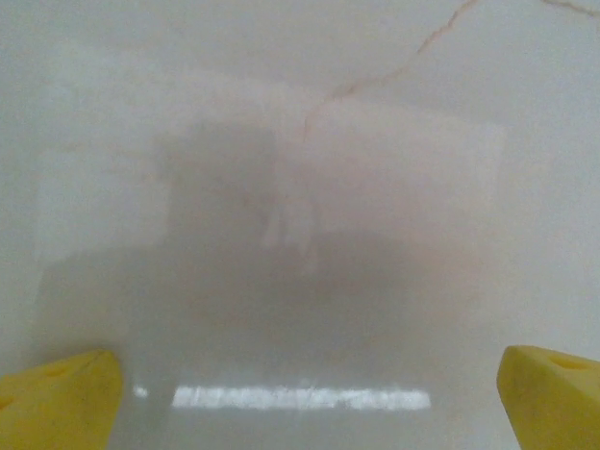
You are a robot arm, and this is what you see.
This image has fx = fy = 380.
[request] Let me know the depth of the spot at pixel <430, 112>.
a. 425 mm
b. 212 mm
c. 53 mm
d. 106 mm
[reply] d. 106 mm
[request] camera to the spot at pixel <187, 75> distance pls
a. 92 mm
b. 57 mm
c. 147 mm
[reply] a. 92 mm
[request] Compute the depth of the spot at pixel <254, 293> in camera coordinates.
a. 224 mm
b. 104 mm
[reply] b. 104 mm
[request] camera to the spot at pixel <329, 438> distance pls
a. 40 mm
b. 68 mm
c. 24 mm
d. 116 mm
[reply] d. 116 mm
[request] distance camera the spot at pixel <268, 430>
a. 111 mm
b. 59 mm
c. 209 mm
d. 396 mm
[reply] a. 111 mm
[request] Depth to the spot at pixel <238, 62>, please.
a. 141 mm
b. 94 mm
[reply] b. 94 mm
[request] Not the pixel distance, the real one: how far is the spot at pixel <254, 293> from the spot at pixel <430, 112>?
a. 361 mm
b. 210 mm
c. 122 mm
d. 71 mm
[reply] d. 71 mm
[request] Camera-to-spot at pixel <9, 157> range?
a. 87 mm
b. 59 mm
c. 40 mm
d. 127 mm
[reply] a. 87 mm
